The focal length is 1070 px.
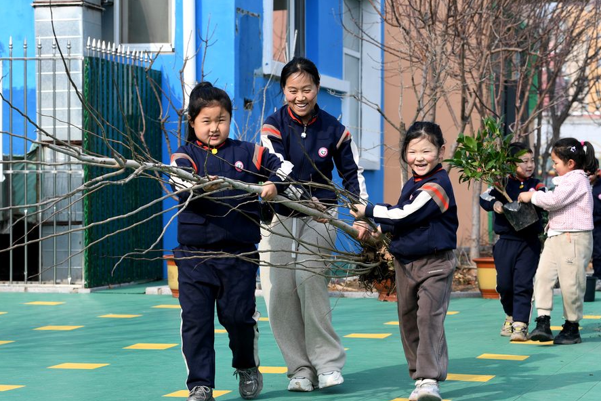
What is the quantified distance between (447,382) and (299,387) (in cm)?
95

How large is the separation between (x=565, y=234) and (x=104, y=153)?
605cm

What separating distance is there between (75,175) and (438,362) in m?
7.34

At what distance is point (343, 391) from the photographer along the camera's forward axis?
614 cm

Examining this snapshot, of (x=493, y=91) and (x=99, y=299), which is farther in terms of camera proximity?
(x=493, y=91)

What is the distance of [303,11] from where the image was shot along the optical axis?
50.8 ft

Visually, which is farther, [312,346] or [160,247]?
[160,247]

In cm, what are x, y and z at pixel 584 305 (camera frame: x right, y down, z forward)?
(297, 109, 1115)

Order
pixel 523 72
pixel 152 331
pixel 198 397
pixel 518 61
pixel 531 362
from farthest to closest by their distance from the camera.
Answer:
1. pixel 518 61
2. pixel 523 72
3. pixel 152 331
4. pixel 531 362
5. pixel 198 397

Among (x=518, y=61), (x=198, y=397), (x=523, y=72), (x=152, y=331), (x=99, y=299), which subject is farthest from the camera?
(x=518, y=61)

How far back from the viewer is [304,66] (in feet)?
20.1

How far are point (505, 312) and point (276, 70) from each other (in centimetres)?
597

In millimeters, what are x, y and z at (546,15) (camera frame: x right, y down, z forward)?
(3491, -2621, 15104)

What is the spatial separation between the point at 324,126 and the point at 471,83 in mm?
7134

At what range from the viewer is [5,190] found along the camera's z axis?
1256 cm

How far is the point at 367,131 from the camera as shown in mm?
17245

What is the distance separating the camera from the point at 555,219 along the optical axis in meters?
8.20

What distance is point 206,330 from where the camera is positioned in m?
5.73

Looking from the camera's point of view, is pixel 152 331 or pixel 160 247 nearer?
pixel 152 331

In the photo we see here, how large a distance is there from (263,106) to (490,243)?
19.3 feet

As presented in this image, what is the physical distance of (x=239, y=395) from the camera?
6.04 metres

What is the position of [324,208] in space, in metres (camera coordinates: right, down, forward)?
(0.13, 0.04, 5.87)

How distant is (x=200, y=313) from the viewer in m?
5.74
